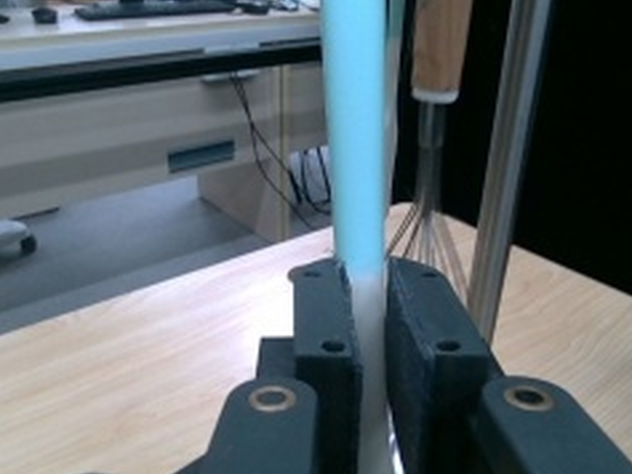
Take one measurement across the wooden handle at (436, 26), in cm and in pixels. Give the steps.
Real span ≈ 1.9 cm
Opposite edges: (417, 23), (468, 31)
Span in the image = √((468 − 417)² + (31 − 23)²) = 52 px
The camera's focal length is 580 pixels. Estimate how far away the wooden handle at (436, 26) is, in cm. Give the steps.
Depth = focal length × real span / span in the image = 580 × 1.9 / 52 = 21.2 cm
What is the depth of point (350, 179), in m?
0.097
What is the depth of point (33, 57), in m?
1.256
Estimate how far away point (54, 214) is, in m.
2.187
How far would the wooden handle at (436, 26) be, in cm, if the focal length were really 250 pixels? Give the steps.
Depth = focal length × real span / span in the image = 250 × 1.9 / 52 = 9.1 cm
